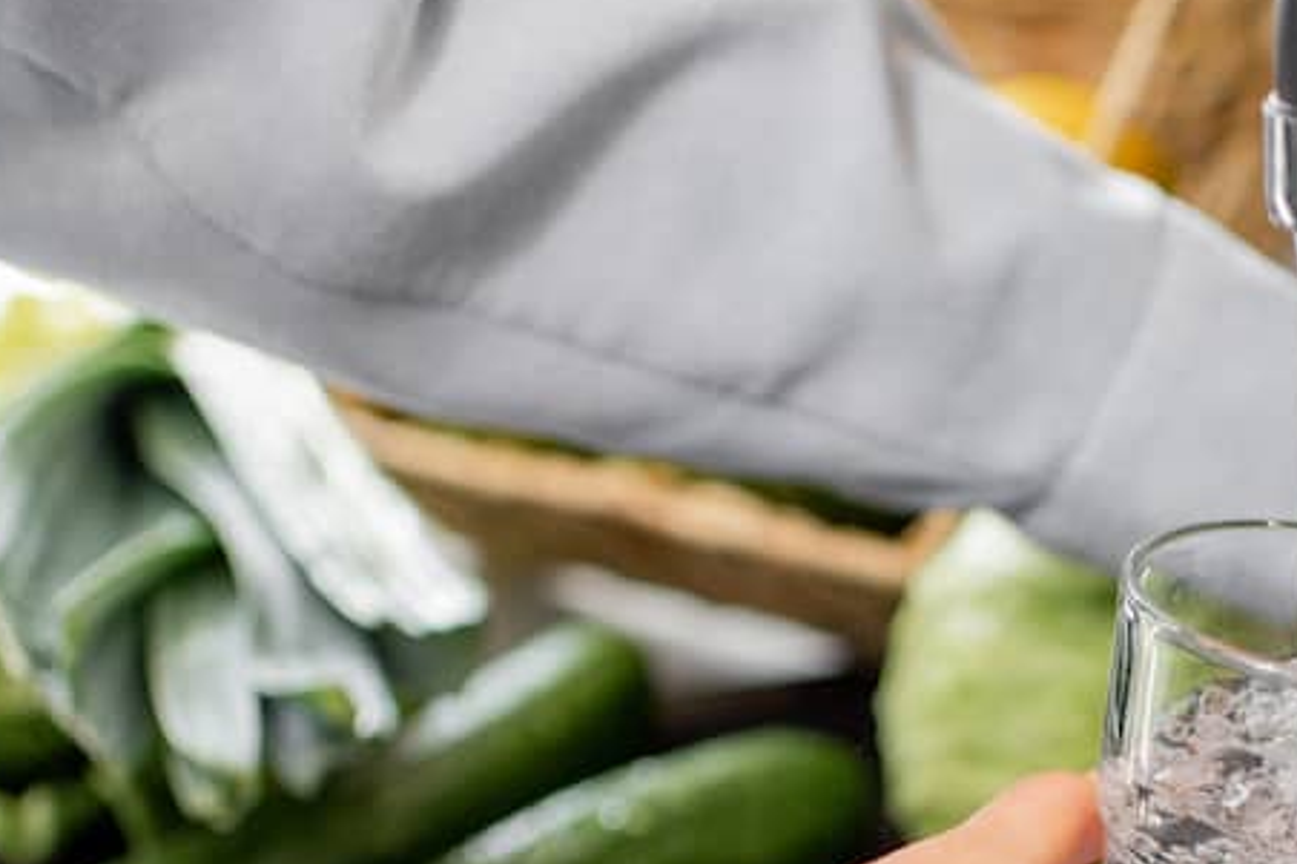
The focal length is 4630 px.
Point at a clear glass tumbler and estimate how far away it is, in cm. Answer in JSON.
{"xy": [1275, 727], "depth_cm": 80.9}
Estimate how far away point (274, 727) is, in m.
1.10
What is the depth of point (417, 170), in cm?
93.1
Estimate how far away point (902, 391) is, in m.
0.97
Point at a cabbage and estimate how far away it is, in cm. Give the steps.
Pixel: (991, 675)
Edge pixels: (916, 833), (1048, 552)
Size in pixels = sqrt((1048 - 916)**2 + (833 - 552)**2) = 310 px
Real size ~ 7.0 cm
Distance from the camera = focal length * real size / size in pixels = 4630 * 7.0 / 310 = 104.5 cm
